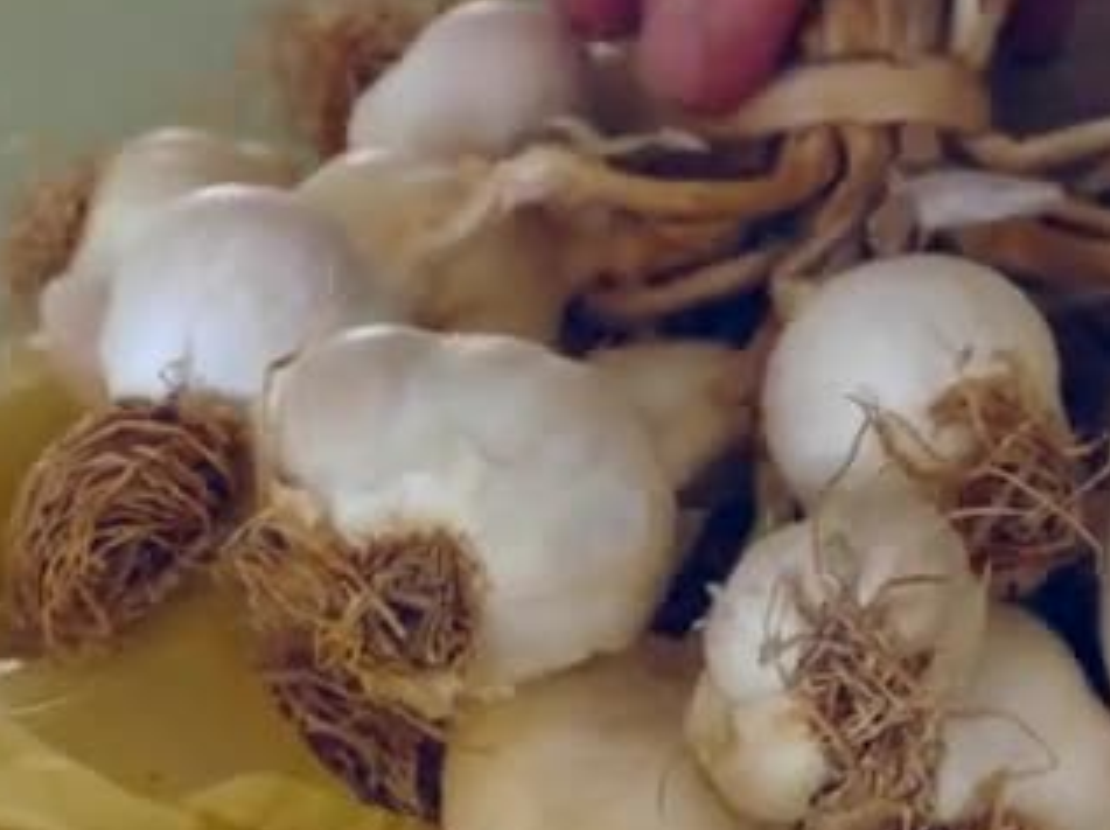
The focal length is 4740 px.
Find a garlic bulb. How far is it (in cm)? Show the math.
Position in the image: (173, 407)
Endpoints: (36, 642), (292, 197)
Size in pixels = sqrt((292 - 36)^2 + (642 - 197)^2) = 513 px
Actual size: about 7.0 cm
Depth = focal length * actual size / size in pixels = 4740 * 7.0 / 513 = 64.7 cm
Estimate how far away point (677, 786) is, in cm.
63.2
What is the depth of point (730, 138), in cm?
69.6
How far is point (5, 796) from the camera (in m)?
0.629
